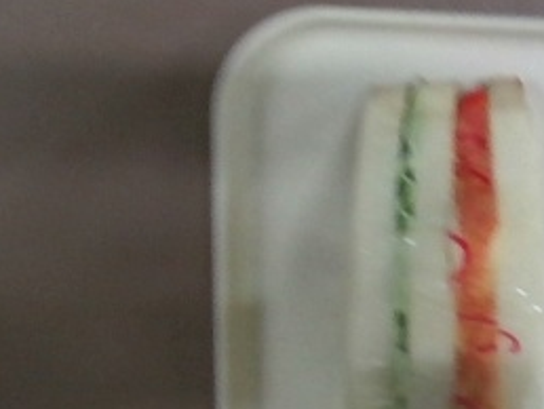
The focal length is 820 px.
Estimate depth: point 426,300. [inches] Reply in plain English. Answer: From where the picture was taken, point 426,300 is about 8.0 in away.
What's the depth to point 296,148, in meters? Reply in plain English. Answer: Looking through the camera, point 296,148 is about 0.260 m away.
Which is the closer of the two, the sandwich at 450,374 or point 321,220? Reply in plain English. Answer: Between the sandwich at 450,374 and point 321,220, the one that comes first in depth is the sandwich at 450,374.
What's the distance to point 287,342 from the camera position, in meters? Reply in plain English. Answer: Point 287,342 appears at a camera distance of 0.276 m.
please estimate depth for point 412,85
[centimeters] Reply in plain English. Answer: In camera coordinates, point 412,85 has a depth of 24.4 cm.
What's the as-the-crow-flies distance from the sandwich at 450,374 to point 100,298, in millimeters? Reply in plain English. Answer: The direct distance between the sandwich at 450,374 and point 100,298 works out to 135 mm.
